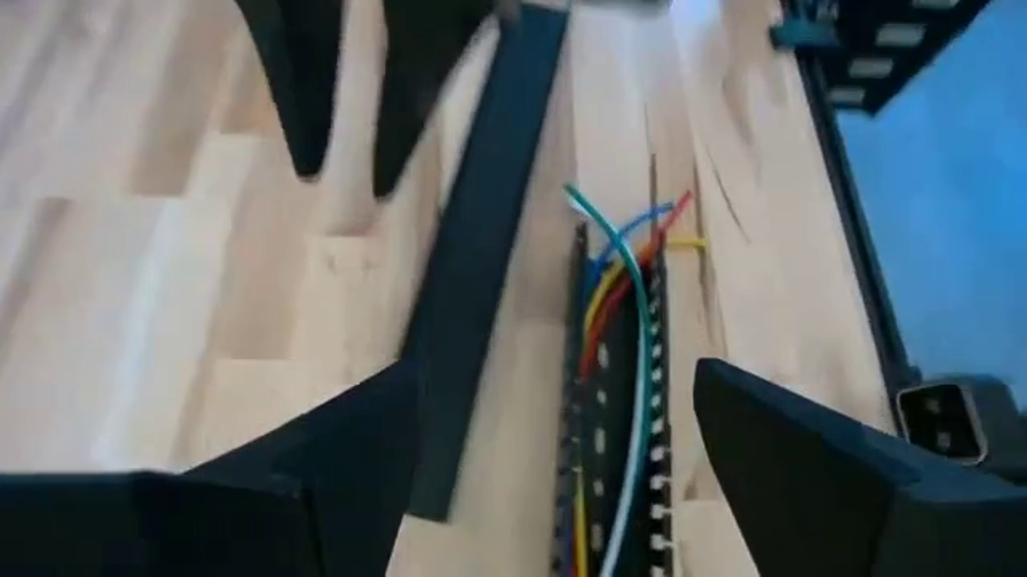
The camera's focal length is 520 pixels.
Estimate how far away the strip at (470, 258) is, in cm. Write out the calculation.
Physical size ≈ 4.9 cm
Opposite edges: (432, 250), (505, 267)
Size in the image = √((505 - 432)² + (267 - 250)²) = 75 px
Distance = focal length × physical size / size in the image = 520 × 4.9 / 75 = 34.0 cm
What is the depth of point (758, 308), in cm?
32.9
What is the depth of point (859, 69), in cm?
41.7
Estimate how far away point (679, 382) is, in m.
0.308
